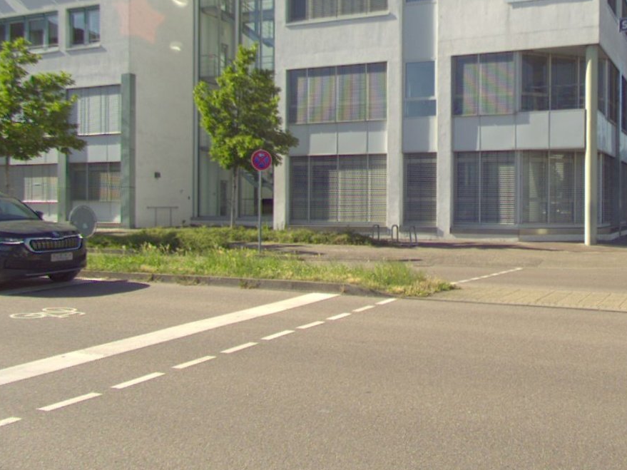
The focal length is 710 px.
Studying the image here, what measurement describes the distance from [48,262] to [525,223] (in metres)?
17.2

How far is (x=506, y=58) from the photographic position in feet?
82.0

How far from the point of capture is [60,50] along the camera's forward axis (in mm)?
36276

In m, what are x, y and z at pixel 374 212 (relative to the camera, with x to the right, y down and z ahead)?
(2.46, -0.83, 27.89)

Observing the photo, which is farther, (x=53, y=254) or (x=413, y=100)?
(x=413, y=100)

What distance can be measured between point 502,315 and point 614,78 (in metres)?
21.4

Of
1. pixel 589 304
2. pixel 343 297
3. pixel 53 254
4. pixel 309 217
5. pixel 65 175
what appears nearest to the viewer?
pixel 589 304

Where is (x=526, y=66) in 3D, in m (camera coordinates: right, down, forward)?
(8.81, -6.77, 28.23)

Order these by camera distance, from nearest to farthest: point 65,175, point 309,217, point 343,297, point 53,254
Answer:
point 343,297 < point 53,254 < point 309,217 < point 65,175

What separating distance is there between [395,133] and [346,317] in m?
18.5

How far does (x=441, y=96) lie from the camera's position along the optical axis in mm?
25982

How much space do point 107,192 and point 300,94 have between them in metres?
11.5

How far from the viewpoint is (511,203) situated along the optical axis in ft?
81.7

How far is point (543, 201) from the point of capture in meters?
25.1

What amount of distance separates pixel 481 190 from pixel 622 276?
11012 mm

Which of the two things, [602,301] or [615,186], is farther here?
[615,186]

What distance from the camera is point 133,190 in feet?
113

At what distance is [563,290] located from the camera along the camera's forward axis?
468 inches

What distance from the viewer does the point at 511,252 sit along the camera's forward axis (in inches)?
839

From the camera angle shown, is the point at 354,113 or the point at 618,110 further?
the point at 354,113

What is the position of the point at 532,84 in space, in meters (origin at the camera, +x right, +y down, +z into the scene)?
(9.50, -6.35, 29.64)

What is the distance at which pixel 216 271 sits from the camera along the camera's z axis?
13262 mm

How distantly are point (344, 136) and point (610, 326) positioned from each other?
67.9 feet
